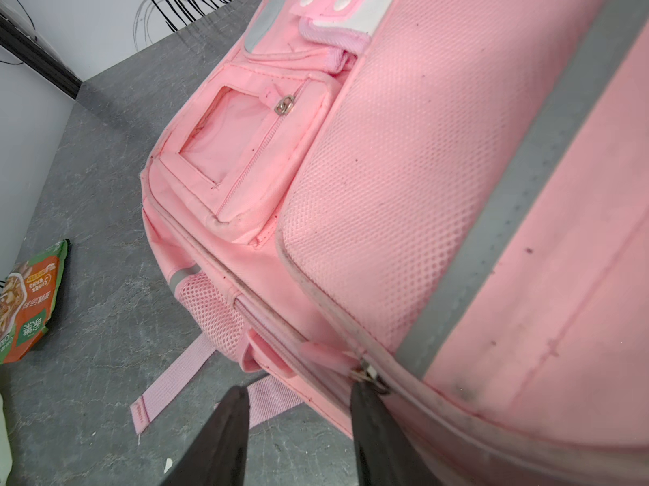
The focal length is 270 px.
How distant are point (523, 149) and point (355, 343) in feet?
0.243

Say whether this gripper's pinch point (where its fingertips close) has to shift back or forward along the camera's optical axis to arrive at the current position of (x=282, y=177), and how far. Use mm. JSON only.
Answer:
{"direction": "forward", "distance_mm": 55}

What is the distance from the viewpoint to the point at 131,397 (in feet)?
0.792

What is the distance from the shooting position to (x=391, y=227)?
0.330 ft

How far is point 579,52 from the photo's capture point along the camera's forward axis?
82 mm

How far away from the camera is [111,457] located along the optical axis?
22.8 centimetres

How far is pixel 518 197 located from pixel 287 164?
0.106 meters

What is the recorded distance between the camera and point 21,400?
0.283 meters

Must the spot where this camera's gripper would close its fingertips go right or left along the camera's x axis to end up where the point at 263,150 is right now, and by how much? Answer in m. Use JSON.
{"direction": "left", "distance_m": 0.027}

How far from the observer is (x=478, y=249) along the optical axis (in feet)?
0.266

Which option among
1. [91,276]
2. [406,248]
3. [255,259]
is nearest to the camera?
[406,248]

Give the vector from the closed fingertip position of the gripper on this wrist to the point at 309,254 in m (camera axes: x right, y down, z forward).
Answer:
(0.003, -0.045, 0.021)

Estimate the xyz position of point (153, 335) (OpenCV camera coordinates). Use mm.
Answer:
(-172, 87, 257)

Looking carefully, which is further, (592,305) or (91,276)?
(91,276)

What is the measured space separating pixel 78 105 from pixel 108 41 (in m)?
0.133

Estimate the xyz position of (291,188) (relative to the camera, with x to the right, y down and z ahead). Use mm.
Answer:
(-17, -25, 134)

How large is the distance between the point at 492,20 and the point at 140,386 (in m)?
0.342

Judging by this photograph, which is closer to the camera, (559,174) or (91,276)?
(559,174)

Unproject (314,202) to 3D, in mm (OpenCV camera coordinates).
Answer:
(-5, -17, 122)

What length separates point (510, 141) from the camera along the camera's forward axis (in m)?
0.091

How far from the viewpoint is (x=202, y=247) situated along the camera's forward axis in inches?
6.75

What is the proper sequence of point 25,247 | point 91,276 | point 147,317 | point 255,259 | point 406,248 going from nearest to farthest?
1. point 406,248
2. point 255,259
3. point 147,317
4. point 91,276
5. point 25,247

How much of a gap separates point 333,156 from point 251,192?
0.054m

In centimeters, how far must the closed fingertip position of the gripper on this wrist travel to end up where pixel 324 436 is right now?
11.9

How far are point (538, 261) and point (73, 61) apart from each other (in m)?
0.815

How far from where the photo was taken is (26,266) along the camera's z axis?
0.336 m
